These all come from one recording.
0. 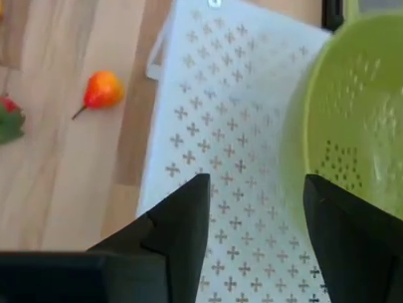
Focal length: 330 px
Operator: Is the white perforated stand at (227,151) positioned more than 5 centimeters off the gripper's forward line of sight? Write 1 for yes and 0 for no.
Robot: 0
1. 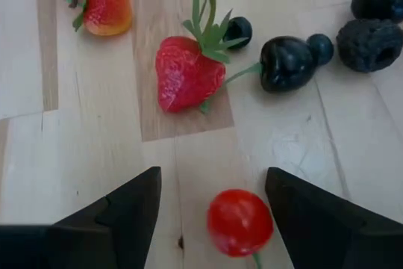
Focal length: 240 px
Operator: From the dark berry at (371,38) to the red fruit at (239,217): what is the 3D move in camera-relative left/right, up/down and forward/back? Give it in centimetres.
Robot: Left: 5.6 centimeters / down: 7.1 centimeters / back: 0.6 centimeters
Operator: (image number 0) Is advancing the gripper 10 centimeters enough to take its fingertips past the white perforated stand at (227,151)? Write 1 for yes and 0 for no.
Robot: 1
